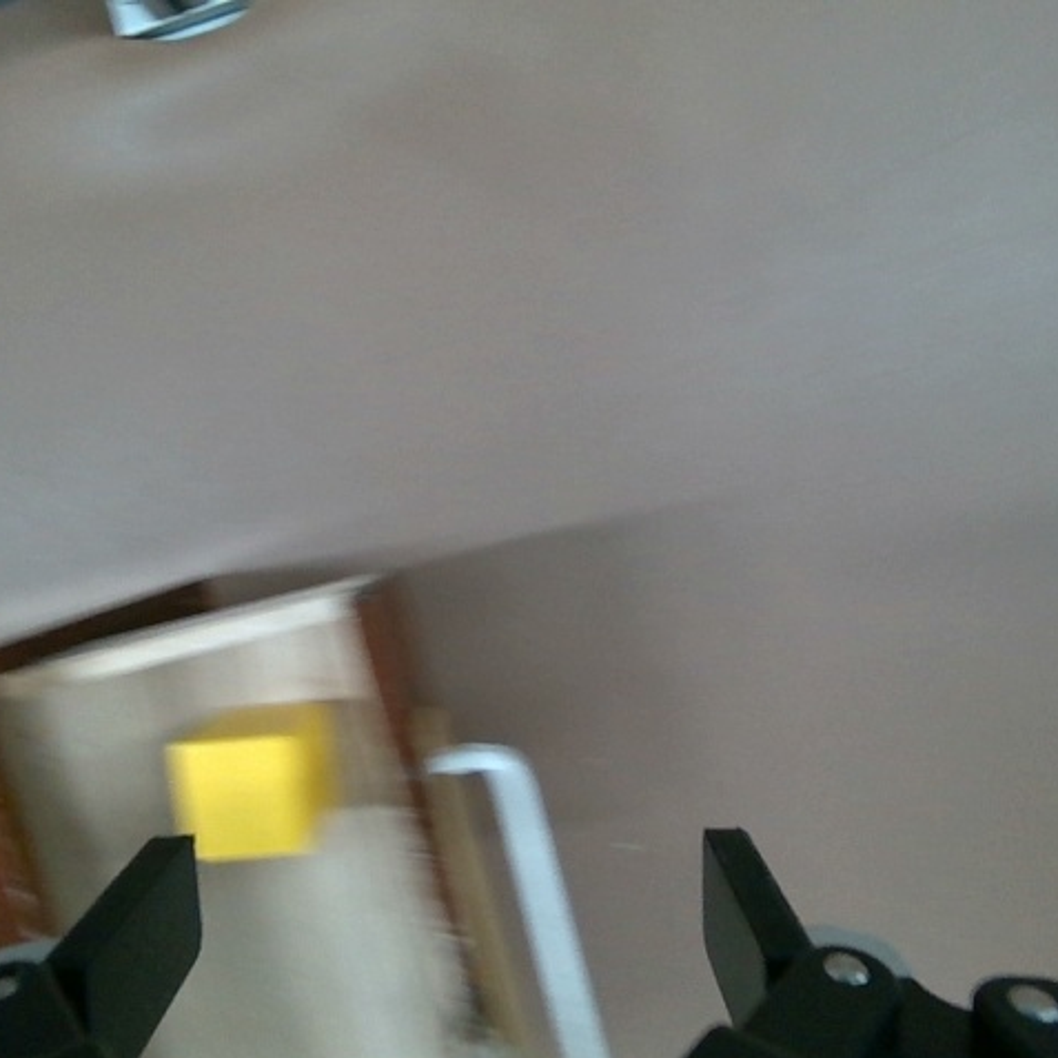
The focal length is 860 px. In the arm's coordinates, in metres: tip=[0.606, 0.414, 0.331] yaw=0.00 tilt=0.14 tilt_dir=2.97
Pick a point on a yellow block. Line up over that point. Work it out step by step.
Yellow block: at (253, 775)
Going straight down, the gripper lands at: (564, 586)
Gap right in the picture ~ -0.114 m
Gap up in the picture ~ -0.053 m
Picture right, in the arm's axes = (cos(yaw), sin(yaw)) = (cos(0.00), sin(0.00)) = (1.000, 0.000)
Picture up, in the arm's axes = (-sin(yaw), cos(yaw)) = (0.000, 1.000)
Move = gap right * picture right + gap up * picture up = -0.114 * (1.000, 0.000) + (-0.053) * (0.000, 1.000) = (-0.114, -0.053) m
Target = tip + move = (0.606, 0.414) + (-0.114, -0.053) = (0.492, 0.361) m
Length of the move = sqrt((-0.114)**2 + (-0.053)**2) = 0.126 m
Lined up already (within 0.02 m)? 0.126 >= 0.02, so no
